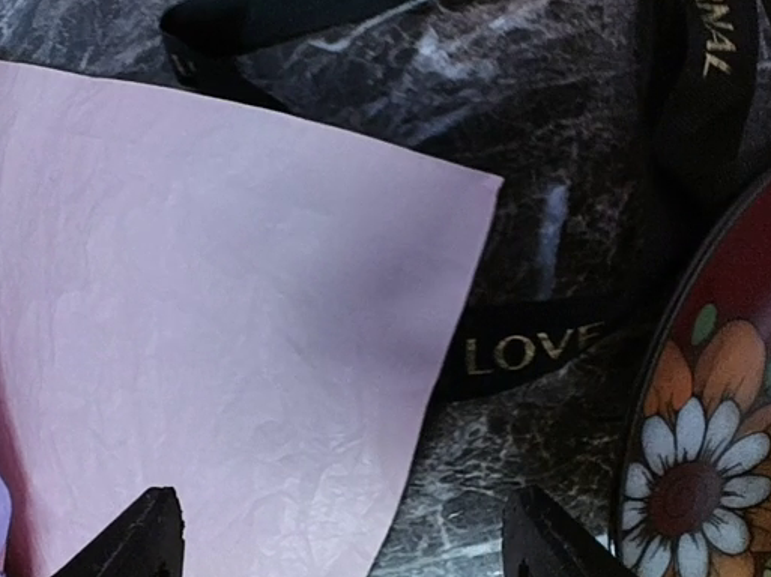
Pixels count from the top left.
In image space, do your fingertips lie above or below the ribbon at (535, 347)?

below

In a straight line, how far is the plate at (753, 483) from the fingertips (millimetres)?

95

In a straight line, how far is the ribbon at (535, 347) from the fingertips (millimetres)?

57

